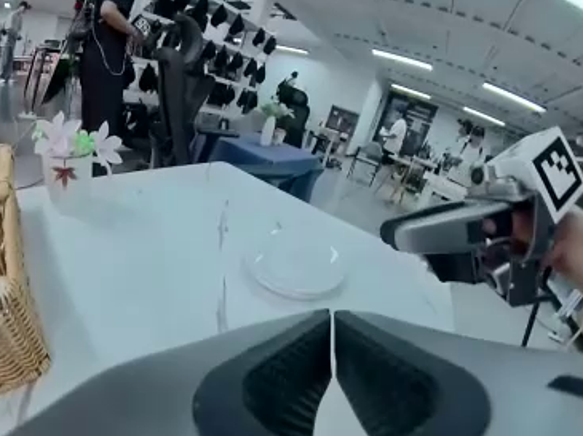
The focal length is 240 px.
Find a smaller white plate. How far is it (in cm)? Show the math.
Pixel: (293, 264)
Opposite edges: (260, 246), (336, 287)
Apparent size = √((336 − 260)² + (287 − 246)²) = 86 px
Real size ≈ 14.3 cm
Distance = focal length × real size / apparent size = 240 × 14.3 / 86 = 39.9 cm
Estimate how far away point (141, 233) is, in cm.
30.8
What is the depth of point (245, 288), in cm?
29.7
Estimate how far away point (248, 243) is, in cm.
39.2
